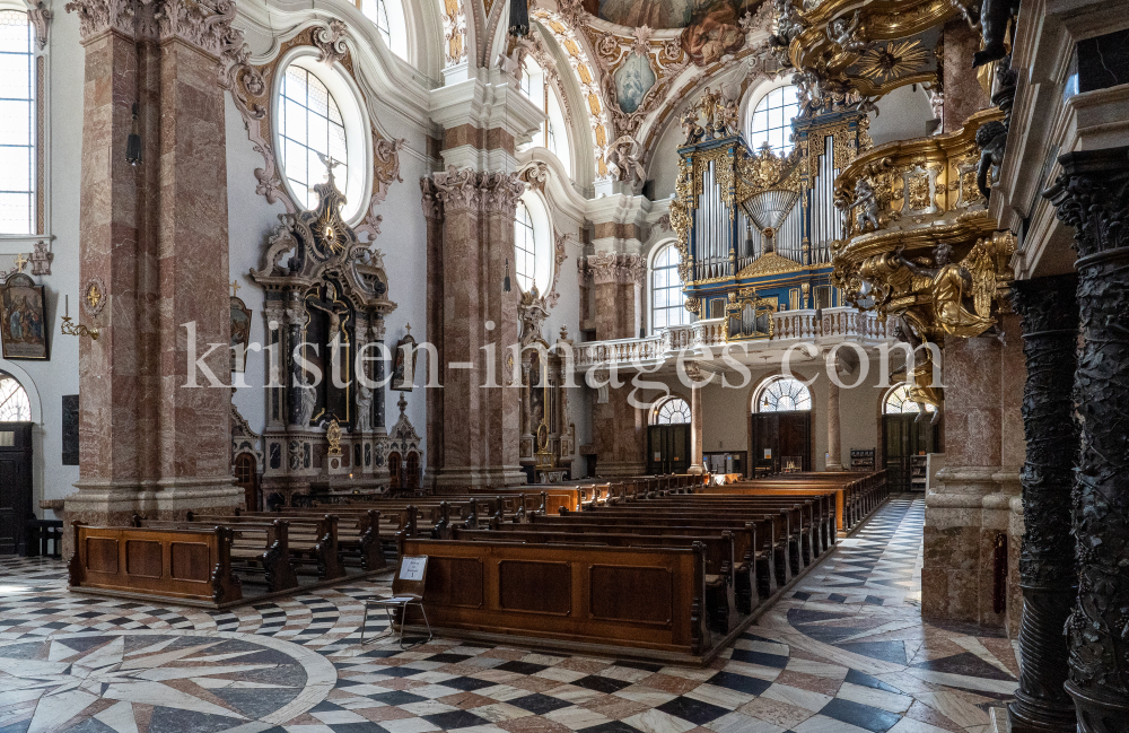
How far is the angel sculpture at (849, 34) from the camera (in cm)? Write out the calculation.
Edges: (826, 34), (859, 21)
Actual span ≈ 24.5 cm
Apparent span = √((859 − 826)² + (34 − 21)²) = 35 px
Focal length ≈ 810 px
Depth = focal length × actual span ÷ apparent span = 810 × 24.5 ÷ 35 = 567.0 cm
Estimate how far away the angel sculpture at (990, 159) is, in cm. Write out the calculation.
Edges: (993, 121), (985, 202)
Actual span ≈ 38.3 cm
Apparent span = √((993 − 985)² + (202 − 121)²) = 81 px
Depth = focal length × actual span ÷ apparent span = 810 × 38.3 ÷ 81 = 383.0 cm
